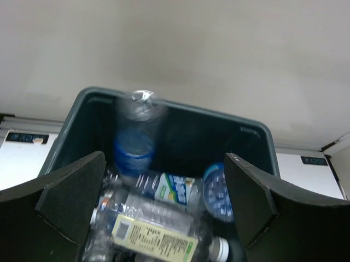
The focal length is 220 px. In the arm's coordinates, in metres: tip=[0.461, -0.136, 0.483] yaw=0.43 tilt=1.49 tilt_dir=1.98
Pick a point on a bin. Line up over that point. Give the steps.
Bin: at (219, 117)
Where the gripper would land: (133, 225)
Gap right in the image ~ 0.114 m
Gap up in the image ~ 0.153 m
Image right, in the arm's axes = (cos(yaw), sin(yaw)) = (cos(0.43), sin(0.43)) = (0.909, 0.417)
Image up, in the arm's axes = (-sin(yaw), cos(yaw)) = (-0.417, 0.909)
Move = gap right * image right + gap up * image up = 0.114 * (0.909, 0.417) + 0.153 * (-0.417, 0.909) = (0.040, 0.187) m
New position = tip + move = (0.461, -0.136) + (0.040, 0.187) = (0.501, 0.051) m
Distance to move = sqrt(0.040**2 + 0.187**2) = 0.191 m
Already lined up (within 0.02 m)? 0.191 >= 0.02, so no
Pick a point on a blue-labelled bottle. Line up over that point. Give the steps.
Blue-labelled bottle: at (134, 147)
Where the gripper would land: (133, 225)
Gap right in the image ~ -0.014 m
Gap up in the image ~ 0.123 m
Image right, in the arm's axes = (cos(yaw), sin(yaw)) = (cos(0.43), sin(0.43)) = (0.909, 0.417)
Image up, in the arm's axes = (-sin(yaw), cos(yaw)) = (-0.417, 0.909)
Move = gap right * image right + gap up * image up = -0.014 * (0.909, 0.417) + 0.123 * (-0.417, 0.909) = (-0.064, 0.106) m
New position = tip + move = (0.461, -0.136) + (-0.064, 0.106) = (0.397, -0.030) m
Distance to move = sqrt((-0.064)**2 + 0.106**2) = 0.124 m
Already lined up (within 0.02 m)? 0.124 >= 0.02, so no
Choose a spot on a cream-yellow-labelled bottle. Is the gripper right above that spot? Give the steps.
Cream-yellow-labelled bottle: at (156, 237)
Where the gripper would land: (133, 225)
Gap right in the image ~ 0.038 m
Gap up in the image ~ -0.015 m
Image right, in the arm's axes = (cos(yaw), sin(yaw)) = (cos(0.43), sin(0.43)) = (0.909, 0.417)
Image up, in the arm's axes = (-sin(yaw), cos(yaw)) = (-0.417, 0.909)
Move = gap right * image right + gap up * image up = 0.038 * (0.909, 0.417) + (-0.015) * (-0.417, 0.909) = (0.041, 0.002) m
New position = tip + move = (0.461, -0.136) + (0.041, 0.002) = (0.502, -0.134) m
Distance to move = sqrt(0.041**2 + 0.002**2) = 0.041 m
Lined up (within 0.02 m)? 0.041 >= 0.02, so no
